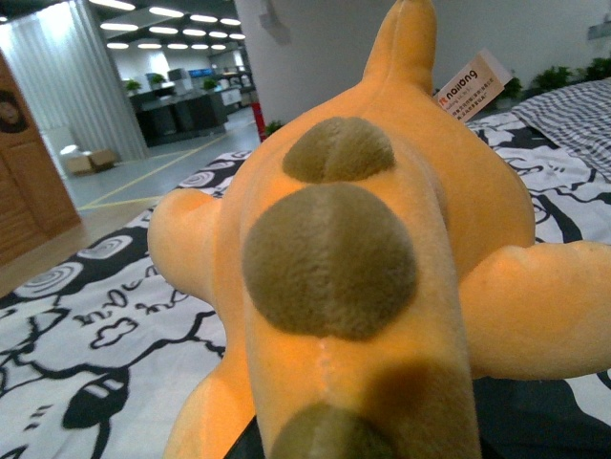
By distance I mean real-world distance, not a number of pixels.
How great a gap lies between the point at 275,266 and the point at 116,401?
421 millimetres

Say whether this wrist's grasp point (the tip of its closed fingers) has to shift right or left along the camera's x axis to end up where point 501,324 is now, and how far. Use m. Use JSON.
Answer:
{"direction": "right", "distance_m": 0.048}

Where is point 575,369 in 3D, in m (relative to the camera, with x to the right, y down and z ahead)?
(0.078, 0.039, 0.109)

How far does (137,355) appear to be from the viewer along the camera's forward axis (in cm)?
46.0

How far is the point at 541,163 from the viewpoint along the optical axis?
78.6 centimetres

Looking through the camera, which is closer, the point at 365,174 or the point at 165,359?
the point at 365,174

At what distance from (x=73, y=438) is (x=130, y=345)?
13.5 centimetres

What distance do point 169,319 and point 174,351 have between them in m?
0.081

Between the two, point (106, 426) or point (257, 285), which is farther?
point (106, 426)

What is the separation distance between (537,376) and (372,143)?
9.5cm

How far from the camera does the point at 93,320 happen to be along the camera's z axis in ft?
1.877

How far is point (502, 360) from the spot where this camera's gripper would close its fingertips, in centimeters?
5.3

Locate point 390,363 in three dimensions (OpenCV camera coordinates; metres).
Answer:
(0.012, 0.019, 0.055)

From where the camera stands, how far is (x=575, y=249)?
0.115 meters

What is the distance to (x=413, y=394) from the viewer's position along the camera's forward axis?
0.179 ft

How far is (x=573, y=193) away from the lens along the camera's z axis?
629mm

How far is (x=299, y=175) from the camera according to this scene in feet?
0.210

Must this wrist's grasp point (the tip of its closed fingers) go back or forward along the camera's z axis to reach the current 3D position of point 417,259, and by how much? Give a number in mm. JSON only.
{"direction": "back", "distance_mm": 41}

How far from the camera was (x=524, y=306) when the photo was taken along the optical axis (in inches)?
4.18

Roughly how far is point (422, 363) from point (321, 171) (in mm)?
33

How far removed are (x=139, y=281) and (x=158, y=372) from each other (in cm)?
29.2

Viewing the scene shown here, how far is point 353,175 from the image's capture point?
2.49 inches

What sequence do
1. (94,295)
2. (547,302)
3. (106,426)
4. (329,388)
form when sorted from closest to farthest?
(329,388), (547,302), (106,426), (94,295)

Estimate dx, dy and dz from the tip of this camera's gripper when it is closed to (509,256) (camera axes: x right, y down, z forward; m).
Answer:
(0.054, -0.016, 0.015)

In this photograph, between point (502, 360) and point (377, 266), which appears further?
point (502, 360)

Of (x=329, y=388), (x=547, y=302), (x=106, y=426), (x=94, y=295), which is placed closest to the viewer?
(x=329, y=388)

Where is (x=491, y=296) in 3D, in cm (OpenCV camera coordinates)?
(5.4, 1.8, 10.9)
